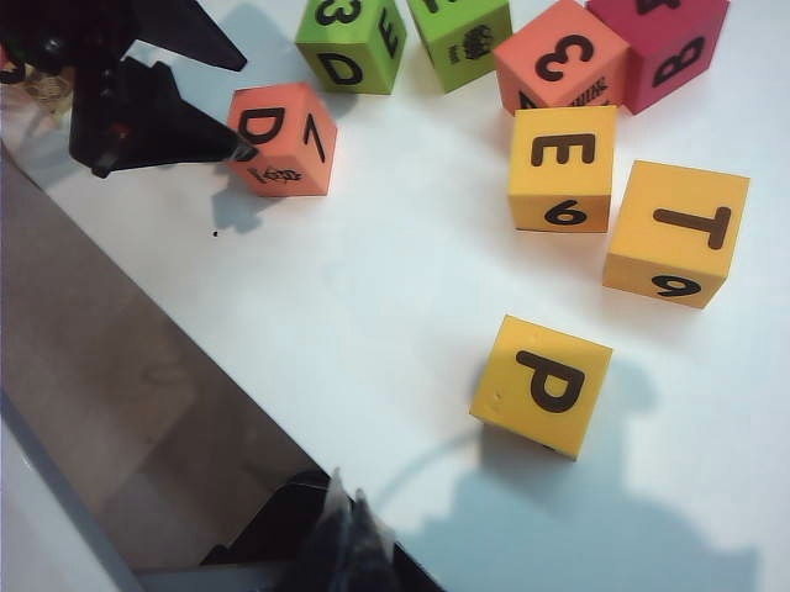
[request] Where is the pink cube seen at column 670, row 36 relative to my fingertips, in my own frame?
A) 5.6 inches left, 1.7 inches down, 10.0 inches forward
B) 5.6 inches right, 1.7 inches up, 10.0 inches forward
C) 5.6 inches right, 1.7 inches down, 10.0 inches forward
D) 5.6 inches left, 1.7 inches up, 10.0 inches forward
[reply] B)
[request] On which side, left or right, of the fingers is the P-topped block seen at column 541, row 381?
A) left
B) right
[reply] B)
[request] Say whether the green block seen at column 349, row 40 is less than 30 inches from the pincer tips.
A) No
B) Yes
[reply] B)
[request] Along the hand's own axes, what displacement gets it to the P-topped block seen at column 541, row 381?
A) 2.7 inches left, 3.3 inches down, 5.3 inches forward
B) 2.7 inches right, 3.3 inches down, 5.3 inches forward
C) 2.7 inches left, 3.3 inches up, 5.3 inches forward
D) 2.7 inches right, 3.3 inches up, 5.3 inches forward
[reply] B)
